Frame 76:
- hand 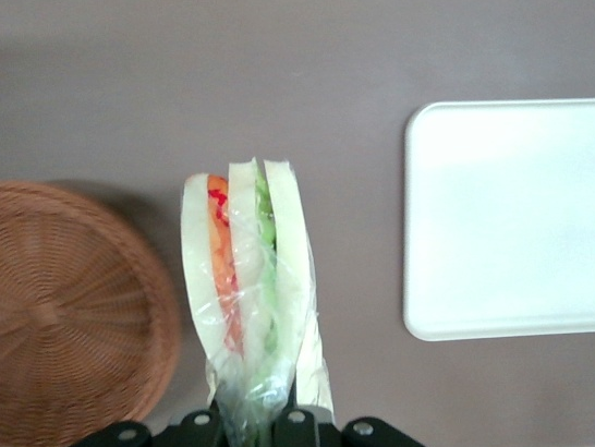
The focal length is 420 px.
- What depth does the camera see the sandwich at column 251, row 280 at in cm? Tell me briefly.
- 14.9 centimetres or so.
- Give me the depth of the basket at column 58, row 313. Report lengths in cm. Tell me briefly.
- Somewhere near 47.4 centimetres.
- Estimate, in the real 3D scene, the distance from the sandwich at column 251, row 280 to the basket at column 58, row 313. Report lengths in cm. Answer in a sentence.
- I'd say 41.5 centimetres.
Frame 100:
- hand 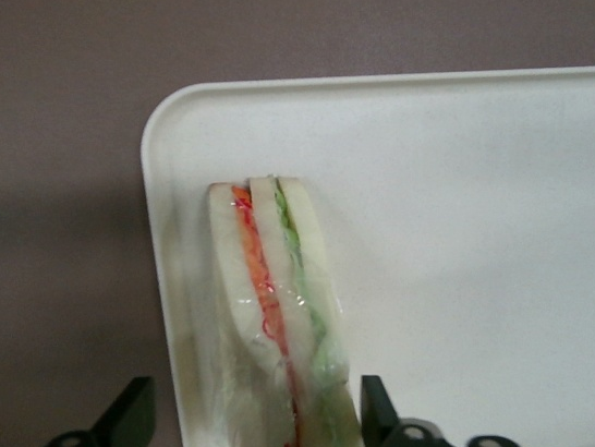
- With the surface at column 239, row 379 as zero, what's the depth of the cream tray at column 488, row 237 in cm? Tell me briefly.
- Around 7.9 centimetres deeper.
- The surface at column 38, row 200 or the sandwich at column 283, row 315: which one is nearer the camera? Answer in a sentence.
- The sandwich at column 283, row 315 is nearer.
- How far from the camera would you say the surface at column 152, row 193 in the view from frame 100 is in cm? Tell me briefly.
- Close to 21.8 centimetres.
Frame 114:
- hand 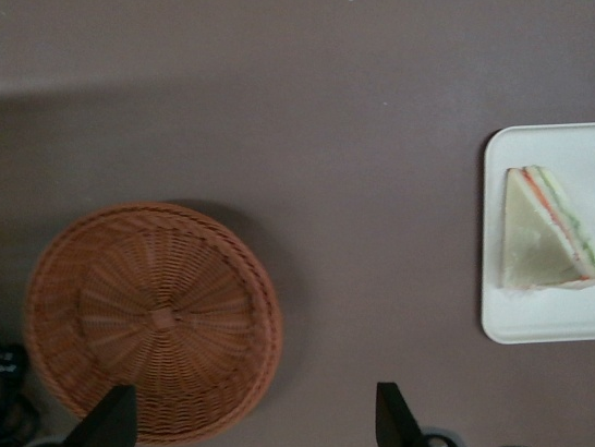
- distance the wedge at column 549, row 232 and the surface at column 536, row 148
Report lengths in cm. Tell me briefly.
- Somewhere around 10.2 centimetres.
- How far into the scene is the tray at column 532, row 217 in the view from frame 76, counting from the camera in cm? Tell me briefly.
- About 46.2 centimetres from the camera.
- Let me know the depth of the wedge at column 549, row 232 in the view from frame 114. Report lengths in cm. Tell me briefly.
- Maybe 49.3 centimetres.
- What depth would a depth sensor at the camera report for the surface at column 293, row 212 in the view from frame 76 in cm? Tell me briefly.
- Approximately 16.1 centimetres.
